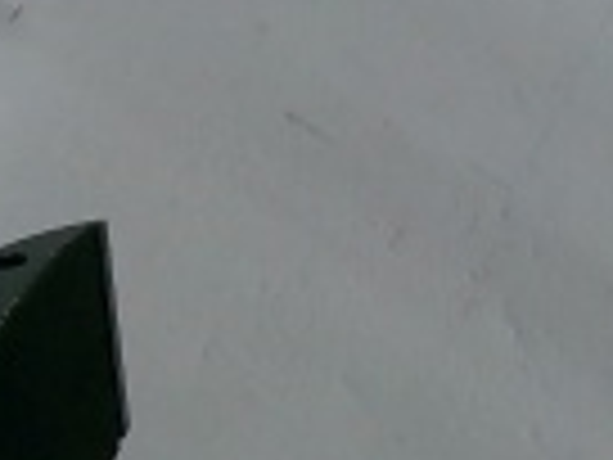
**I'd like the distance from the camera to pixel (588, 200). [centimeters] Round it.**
It's roughly 26 cm from the lens.

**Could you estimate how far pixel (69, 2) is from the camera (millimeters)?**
Approximately 282 mm.

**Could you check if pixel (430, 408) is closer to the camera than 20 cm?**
no

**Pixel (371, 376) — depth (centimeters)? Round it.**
Roughly 26 cm from the viewpoint.

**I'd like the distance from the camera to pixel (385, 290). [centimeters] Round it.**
Somewhere near 26 cm.

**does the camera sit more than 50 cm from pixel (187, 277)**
no

